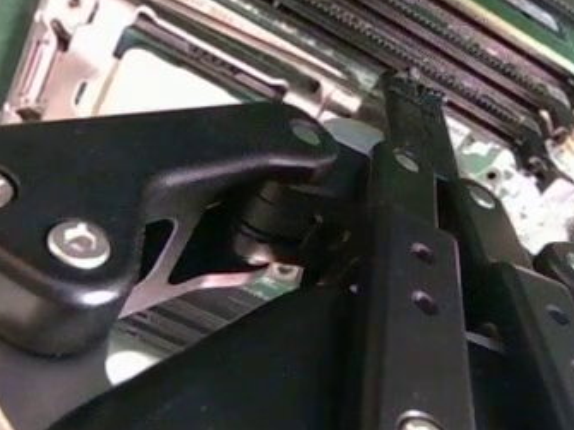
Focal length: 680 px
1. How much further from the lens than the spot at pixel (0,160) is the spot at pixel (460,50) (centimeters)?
7.1 cm
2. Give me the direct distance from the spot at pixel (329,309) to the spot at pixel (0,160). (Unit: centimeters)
4.3 cm
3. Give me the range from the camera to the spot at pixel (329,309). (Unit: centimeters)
8.6 cm
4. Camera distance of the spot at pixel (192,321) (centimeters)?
22.7 cm
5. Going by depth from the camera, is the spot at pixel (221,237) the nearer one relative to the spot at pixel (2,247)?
no
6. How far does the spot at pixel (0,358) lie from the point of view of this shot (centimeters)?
7.3 cm
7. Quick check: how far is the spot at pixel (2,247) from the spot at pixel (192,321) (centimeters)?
15.8 cm
